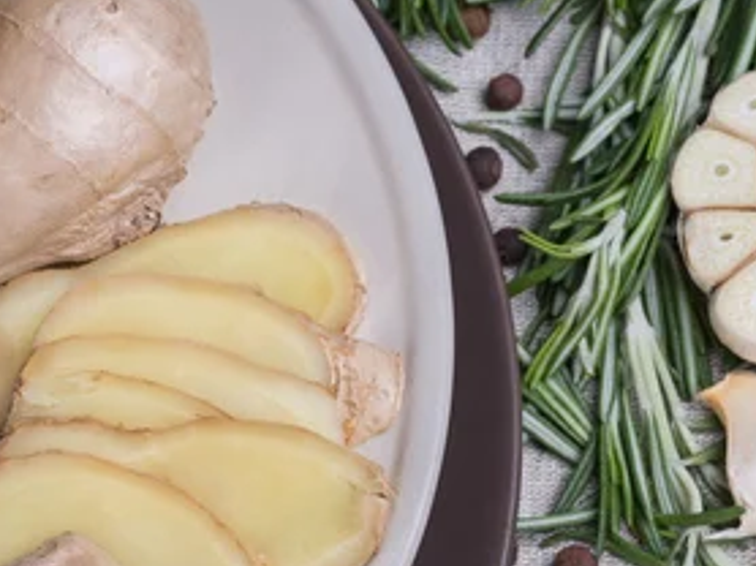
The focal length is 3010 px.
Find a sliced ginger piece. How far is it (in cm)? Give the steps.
Location: (251, 488)
Endpoints: (17, 428), (384, 529)
Size in the image = √((384 - 17)² + (529 - 428)²) = 381 px
Actual size ≈ 5.6 cm
Depth = focal length × actual size / size in the image = 3010 × 5.6 / 381 = 44.2 cm
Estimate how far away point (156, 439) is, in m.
0.436
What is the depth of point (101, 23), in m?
0.443
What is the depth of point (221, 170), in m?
0.468
